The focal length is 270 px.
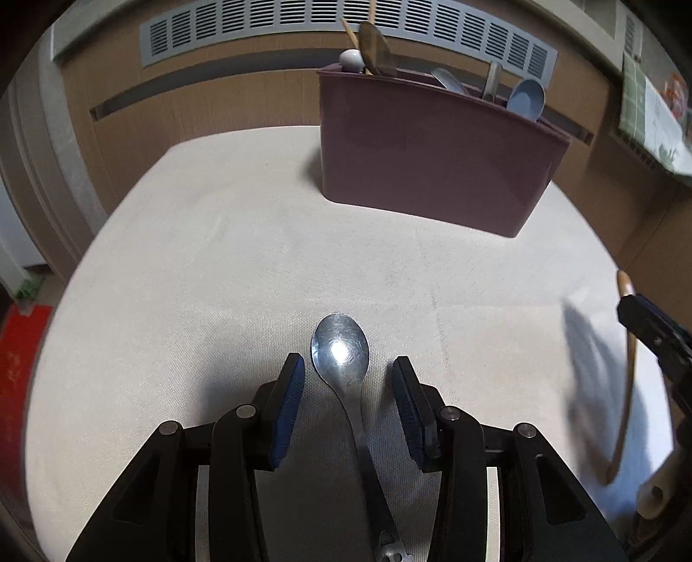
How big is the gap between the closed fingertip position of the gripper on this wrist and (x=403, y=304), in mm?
47

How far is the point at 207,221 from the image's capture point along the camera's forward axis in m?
0.184

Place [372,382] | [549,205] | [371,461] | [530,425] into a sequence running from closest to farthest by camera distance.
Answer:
[530,425]
[371,461]
[372,382]
[549,205]

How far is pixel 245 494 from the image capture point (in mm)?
45

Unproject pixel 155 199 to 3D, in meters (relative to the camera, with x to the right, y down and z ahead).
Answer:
(-0.192, -0.093, 0.204)

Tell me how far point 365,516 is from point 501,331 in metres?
0.126

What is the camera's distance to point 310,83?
0.261 meters

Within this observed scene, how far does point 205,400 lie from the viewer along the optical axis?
10.7 cm

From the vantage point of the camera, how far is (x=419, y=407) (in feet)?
0.264

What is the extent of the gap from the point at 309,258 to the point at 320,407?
0.092 metres

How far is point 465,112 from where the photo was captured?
4.89 inches

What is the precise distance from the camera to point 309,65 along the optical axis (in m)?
0.245

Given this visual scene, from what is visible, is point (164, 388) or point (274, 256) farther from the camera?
point (274, 256)

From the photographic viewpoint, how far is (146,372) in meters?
0.110

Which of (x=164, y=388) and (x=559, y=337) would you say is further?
(x=559, y=337)

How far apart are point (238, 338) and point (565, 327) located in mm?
218

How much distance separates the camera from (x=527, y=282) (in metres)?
0.167

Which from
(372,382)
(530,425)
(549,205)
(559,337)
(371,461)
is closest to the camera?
(530,425)

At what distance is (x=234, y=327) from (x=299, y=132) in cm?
27.8

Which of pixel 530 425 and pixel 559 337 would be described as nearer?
pixel 530 425

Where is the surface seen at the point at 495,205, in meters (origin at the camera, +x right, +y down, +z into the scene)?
(0.115, -0.067, 0.175)

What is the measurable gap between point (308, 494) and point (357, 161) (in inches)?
7.76

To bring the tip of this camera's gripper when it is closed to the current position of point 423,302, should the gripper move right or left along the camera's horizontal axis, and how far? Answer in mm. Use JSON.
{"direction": "right", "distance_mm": 44}

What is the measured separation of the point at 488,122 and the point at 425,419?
16.8 centimetres

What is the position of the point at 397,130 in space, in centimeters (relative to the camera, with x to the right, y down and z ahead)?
(3.2, -10.4, 14.6)

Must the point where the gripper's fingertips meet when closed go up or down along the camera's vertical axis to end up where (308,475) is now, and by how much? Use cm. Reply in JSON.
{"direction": "down", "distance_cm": 4.3}

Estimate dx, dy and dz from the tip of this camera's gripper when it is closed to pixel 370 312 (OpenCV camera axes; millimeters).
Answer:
(13, -24, 14)
